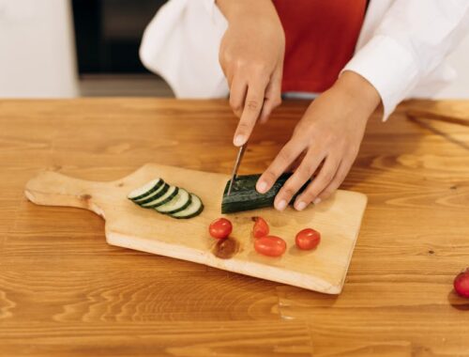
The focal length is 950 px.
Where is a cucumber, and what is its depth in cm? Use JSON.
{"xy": [250, 194], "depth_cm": 111.5}
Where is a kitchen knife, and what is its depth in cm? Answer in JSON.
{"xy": [236, 166], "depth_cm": 114.4}
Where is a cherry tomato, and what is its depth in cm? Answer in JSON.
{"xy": [270, 246], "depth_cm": 104.7}
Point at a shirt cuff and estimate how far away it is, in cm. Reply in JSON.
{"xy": [386, 69], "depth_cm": 119.5}
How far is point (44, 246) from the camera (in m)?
1.09
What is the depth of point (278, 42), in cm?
117.7
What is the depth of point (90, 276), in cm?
105.1
